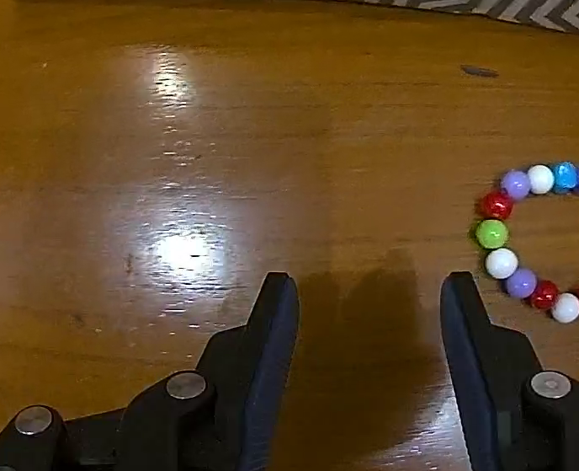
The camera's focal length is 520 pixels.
[INFO] the point at [112, 101] depth estimate (meters): 0.165
[INFO] depth difference (the point at [539, 56] farther than the point at [235, 466]) (meters): 0.091
[INFO] the point at [201, 439] distance to camera (meters): 0.078
[INFO] the point at [463, 258] distance from the point at [112, 101] (meters): 0.126
[INFO] the point at [164, 283] distance to camera (meters): 0.157
[INFO] distance between the point at [164, 283] and the point at [235, 466] (meters): 0.090
[INFO] 3D dist the point at [539, 56] to the point at [74, 199] (meters): 0.171
